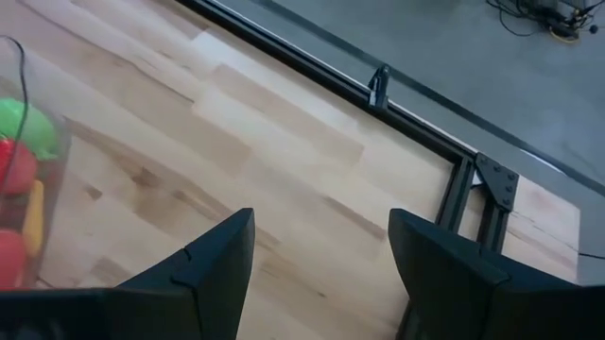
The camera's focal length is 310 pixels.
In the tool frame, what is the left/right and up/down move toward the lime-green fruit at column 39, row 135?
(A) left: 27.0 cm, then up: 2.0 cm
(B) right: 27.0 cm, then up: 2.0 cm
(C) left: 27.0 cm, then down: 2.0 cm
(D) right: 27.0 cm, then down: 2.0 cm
C

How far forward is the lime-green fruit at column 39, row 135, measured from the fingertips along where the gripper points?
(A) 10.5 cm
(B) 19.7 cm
B

